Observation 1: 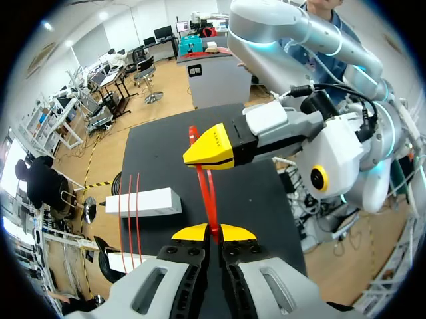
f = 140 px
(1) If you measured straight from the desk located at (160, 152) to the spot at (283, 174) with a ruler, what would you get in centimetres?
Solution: 105.5
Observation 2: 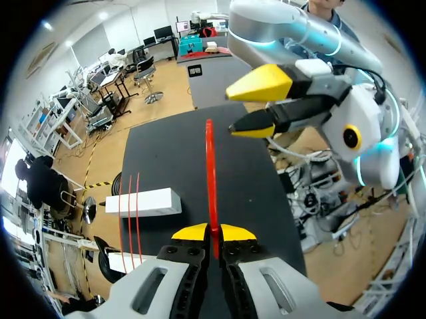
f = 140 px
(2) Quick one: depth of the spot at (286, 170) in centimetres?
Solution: 122.1
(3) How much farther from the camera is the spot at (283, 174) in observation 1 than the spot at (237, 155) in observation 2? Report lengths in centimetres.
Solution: 59.6
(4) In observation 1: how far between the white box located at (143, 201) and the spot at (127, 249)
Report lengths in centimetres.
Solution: 25.6
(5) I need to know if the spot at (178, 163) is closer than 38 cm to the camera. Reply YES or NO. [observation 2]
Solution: NO.
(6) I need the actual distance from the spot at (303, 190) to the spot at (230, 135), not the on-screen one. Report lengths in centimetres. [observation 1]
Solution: 126.2
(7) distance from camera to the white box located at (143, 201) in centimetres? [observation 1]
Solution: 39.4
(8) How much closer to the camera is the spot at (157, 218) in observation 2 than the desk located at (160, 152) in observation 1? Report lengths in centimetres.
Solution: 14.3
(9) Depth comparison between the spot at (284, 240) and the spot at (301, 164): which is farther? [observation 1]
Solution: spot at (284, 240)
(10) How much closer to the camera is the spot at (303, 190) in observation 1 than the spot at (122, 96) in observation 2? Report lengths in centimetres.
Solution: 115.7
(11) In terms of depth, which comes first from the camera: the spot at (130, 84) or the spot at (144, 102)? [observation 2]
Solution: spot at (144, 102)
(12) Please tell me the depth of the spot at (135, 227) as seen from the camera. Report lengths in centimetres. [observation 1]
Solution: 45.1
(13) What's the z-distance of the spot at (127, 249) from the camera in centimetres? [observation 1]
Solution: 40.4
